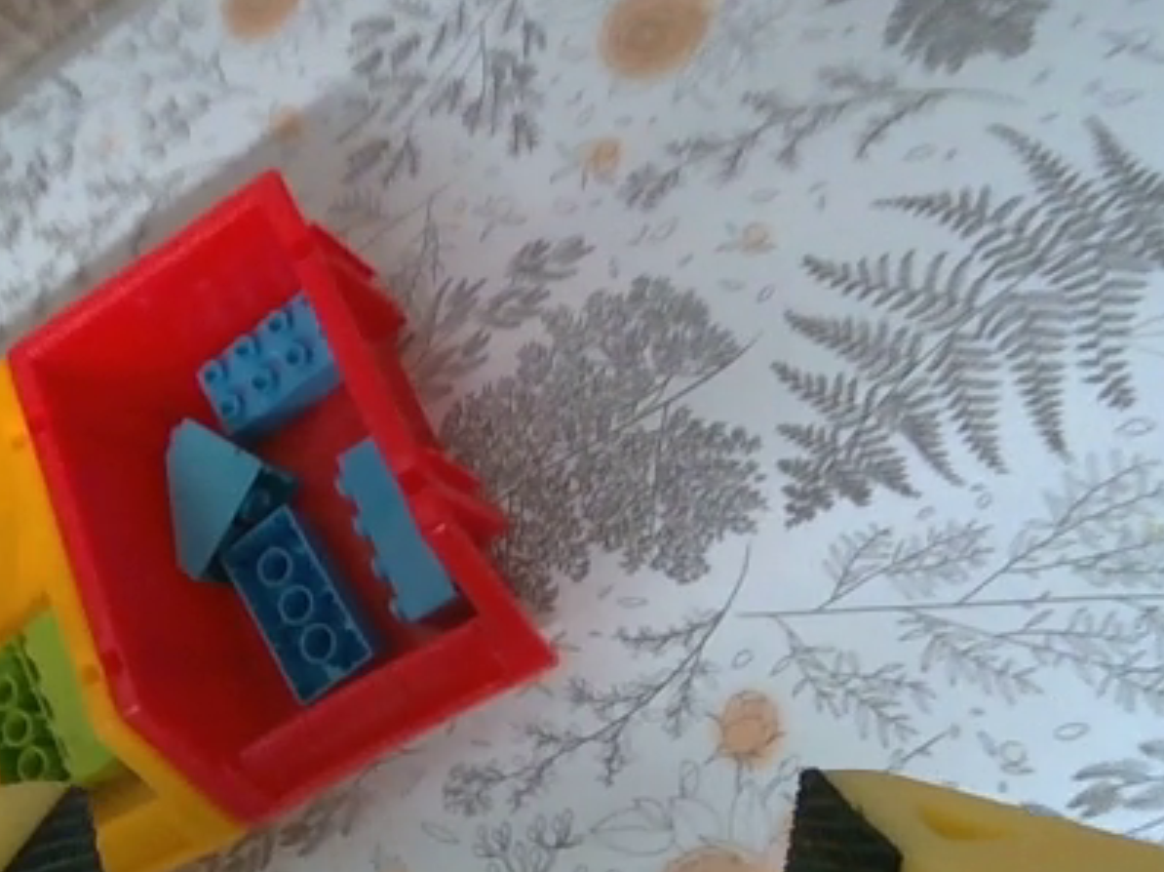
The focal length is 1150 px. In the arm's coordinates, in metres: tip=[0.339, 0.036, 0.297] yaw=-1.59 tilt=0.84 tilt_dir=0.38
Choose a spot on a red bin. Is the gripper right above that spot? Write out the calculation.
Red bin: at (334, 733)
Going straight down, the gripper lands at: (818, 783)
Gap right in the image ≈ -0.140 m
Gap up in the image ≈ 0.017 m
Image right, in the arm's axes = (cos(yaw), sin(yaw)) = (cos(-1.59), sin(-1.59)) = (-0.019, -1.000)
Image up, in the arm's axes = (-sin(yaw), cos(yaw)) = (1.000, -0.019)
Move = gap right · image right + gap up · image up = -0.140 · (-0.019, -1.000) + 0.017 · (1.000, -0.019) = (0.020, 0.140) m
New position = tip + move = (0.339, 0.036) + (0.020, 0.140) = (0.359, 0.176) m
Distance to move = √(0.020² + 0.140²) = 0.141 m
Lined up (within 0.02 m)? 0.141 ≥ 0.02, so no
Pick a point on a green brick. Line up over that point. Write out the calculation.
Green brick: at (27, 703)
Going straight down, the gripper lands at: (818, 783)
Gap right in the image ≈ -0.282 m
Gap up in the image ≈ 0.032 m
Image right, in the arm's axes = (cos(yaw), sin(yaw)) = (cos(-1.59), sin(-1.59)) = (-0.019, -1.000)
Image up, in the arm's axes = (-sin(yaw), cos(yaw)) = (1.000, -0.019)
Move = gap right · image right + gap up · image up = -0.282 · (-0.019, -1.000) + 0.032 · (1.000, -0.019) = (0.037, 0.281) m
New position = tip + move = (0.339, 0.036) + (0.037, 0.281) = (0.376, 0.317) m
Distance to move = √(0.037² + 0.281²) = 0.283 m
Lined up before the move (within 0.02 m)? 0.283 ≥ 0.02, so no
